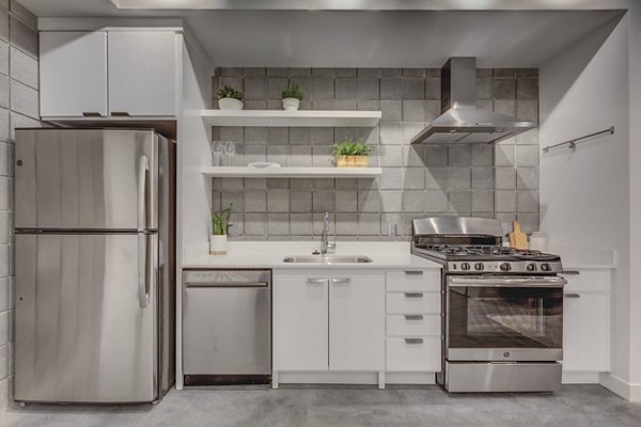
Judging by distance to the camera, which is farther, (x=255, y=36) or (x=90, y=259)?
(x=255, y=36)

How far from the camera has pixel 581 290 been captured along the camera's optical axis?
2.48 meters

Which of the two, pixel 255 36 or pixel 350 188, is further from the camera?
pixel 350 188

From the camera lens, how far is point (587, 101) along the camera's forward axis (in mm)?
2676

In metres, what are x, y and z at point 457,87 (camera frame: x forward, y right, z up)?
(2.95, 1.11, 1.03)

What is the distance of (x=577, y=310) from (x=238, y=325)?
2.31m

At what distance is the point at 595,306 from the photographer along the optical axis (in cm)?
248

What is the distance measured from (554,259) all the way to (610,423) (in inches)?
37.7

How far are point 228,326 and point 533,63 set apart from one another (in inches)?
128

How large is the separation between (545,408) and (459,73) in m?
2.46

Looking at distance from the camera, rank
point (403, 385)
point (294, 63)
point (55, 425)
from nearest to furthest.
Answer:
point (55, 425) < point (403, 385) < point (294, 63)

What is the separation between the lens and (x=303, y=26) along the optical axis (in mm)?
2455

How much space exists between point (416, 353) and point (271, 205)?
5.38 feet

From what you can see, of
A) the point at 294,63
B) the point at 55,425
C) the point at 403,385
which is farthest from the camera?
the point at 294,63

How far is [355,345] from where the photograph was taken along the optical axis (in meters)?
2.45

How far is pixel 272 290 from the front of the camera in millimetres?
2451

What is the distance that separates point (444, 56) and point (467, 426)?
2.63m

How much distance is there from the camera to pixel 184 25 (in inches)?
96.1

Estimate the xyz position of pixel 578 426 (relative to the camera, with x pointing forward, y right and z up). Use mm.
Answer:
(2057, 1461, -1207)

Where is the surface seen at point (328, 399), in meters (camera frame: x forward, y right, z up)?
(2.35, 0.05, -1.20)

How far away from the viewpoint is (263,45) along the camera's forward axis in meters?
2.74

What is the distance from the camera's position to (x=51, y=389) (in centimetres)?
220

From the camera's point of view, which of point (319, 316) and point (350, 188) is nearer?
point (319, 316)
